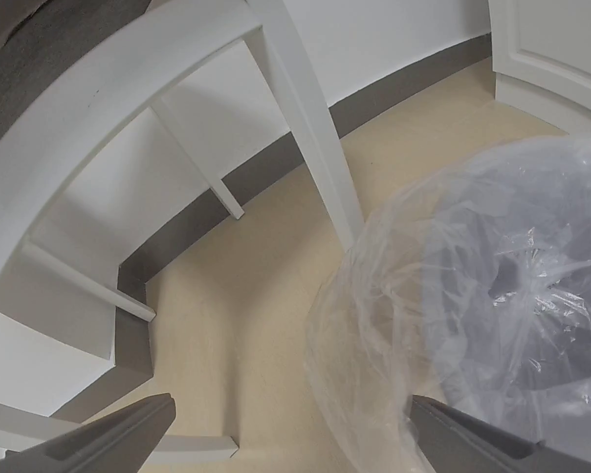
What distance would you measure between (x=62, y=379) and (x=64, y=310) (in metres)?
0.145

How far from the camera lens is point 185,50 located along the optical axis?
0.360 feet

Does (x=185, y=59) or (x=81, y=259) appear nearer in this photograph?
(x=185, y=59)

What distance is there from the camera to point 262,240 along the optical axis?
538 millimetres

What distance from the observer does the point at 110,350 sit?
14.76 inches

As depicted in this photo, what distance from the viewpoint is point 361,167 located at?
56.8cm

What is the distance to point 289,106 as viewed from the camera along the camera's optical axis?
0.176m

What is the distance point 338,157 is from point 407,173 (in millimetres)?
353

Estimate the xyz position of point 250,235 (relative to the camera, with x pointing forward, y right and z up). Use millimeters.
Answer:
(566, -101, 4)

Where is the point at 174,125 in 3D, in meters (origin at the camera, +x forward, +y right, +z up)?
(0.433, -0.222, 0.214)

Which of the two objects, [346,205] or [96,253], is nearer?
[346,205]

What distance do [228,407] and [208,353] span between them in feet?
0.359

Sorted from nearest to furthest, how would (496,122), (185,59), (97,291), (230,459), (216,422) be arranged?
1. (185,59)
2. (230,459)
3. (216,422)
4. (97,291)
5. (496,122)

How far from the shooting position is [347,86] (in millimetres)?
603

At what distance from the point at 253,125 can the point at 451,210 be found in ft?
1.707

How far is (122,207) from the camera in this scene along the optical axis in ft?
1.647

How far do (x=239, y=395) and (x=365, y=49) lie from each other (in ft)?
2.629

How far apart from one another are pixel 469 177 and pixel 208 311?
1.555ft

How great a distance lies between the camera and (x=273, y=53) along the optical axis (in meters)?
0.144

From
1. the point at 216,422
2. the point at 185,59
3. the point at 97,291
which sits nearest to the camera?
the point at 185,59

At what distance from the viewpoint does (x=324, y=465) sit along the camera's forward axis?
23.8cm

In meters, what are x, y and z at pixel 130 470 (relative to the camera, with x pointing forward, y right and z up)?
(0.048, -0.052, -0.071)

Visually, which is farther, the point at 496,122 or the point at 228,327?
the point at 496,122
